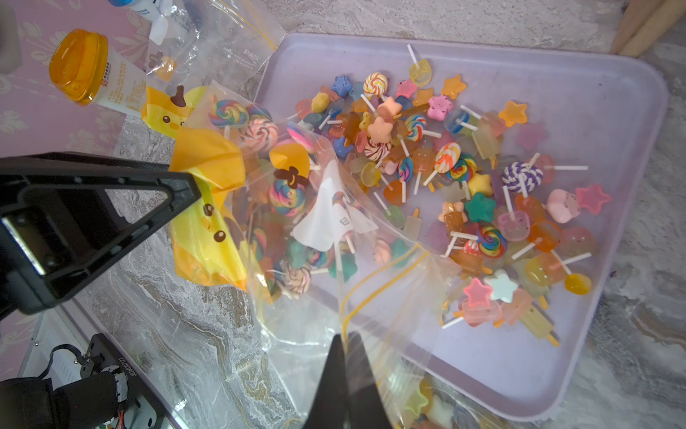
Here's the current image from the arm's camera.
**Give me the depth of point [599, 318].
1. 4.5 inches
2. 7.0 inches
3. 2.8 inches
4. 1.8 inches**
2

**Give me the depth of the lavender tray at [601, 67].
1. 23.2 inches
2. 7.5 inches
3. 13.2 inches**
2

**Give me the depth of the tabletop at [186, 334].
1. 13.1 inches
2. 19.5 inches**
1

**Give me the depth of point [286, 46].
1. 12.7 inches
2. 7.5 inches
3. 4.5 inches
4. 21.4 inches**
1

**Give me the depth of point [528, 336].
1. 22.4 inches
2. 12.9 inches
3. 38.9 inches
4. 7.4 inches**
4

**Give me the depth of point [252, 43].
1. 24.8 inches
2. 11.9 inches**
2

